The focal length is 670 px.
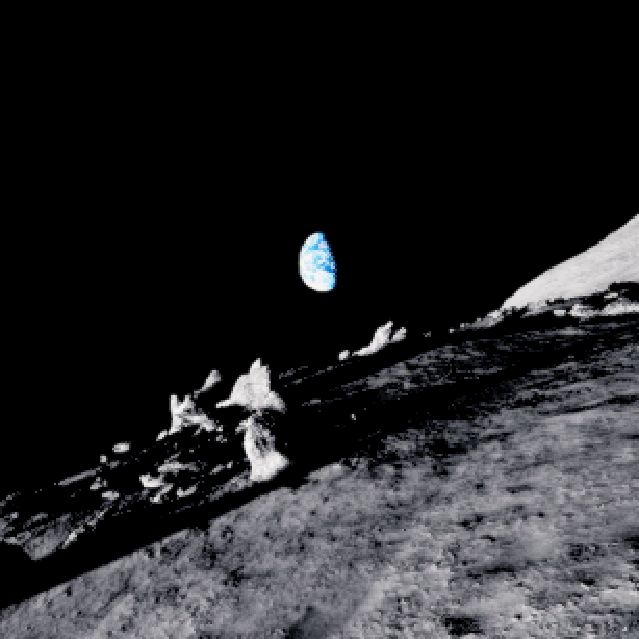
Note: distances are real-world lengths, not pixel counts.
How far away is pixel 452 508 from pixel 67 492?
18.6 meters

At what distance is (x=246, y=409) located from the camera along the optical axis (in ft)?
104

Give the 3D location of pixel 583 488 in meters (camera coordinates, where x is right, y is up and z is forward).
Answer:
(3.41, -2.24, 8.45)

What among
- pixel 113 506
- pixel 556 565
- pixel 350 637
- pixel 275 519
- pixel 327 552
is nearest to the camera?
pixel 556 565

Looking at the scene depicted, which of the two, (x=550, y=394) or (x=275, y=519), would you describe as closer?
(x=275, y=519)

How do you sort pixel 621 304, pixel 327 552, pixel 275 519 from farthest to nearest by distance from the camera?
pixel 621 304 > pixel 275 519 > pixel 327 552

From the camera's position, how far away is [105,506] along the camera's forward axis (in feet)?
68.9

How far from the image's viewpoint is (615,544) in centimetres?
626

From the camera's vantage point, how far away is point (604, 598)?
17.3 ft

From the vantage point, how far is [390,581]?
8214 millimetres

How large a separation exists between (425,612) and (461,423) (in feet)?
36.8

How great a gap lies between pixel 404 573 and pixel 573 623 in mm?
3441

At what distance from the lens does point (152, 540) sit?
1623 cm

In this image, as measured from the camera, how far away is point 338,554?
1026 cm

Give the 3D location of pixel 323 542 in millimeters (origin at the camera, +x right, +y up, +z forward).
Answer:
(75, -4006, 11270)

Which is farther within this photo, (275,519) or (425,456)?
(425,456)

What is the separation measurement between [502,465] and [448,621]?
234 inches

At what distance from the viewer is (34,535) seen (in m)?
19.6

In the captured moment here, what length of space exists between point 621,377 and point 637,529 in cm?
950

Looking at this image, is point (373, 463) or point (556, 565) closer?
point (556, 565)

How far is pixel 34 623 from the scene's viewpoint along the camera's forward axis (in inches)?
509

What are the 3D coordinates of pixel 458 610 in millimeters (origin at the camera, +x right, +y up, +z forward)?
(1419, -2974, 6336)

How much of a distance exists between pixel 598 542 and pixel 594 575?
780 millimetres
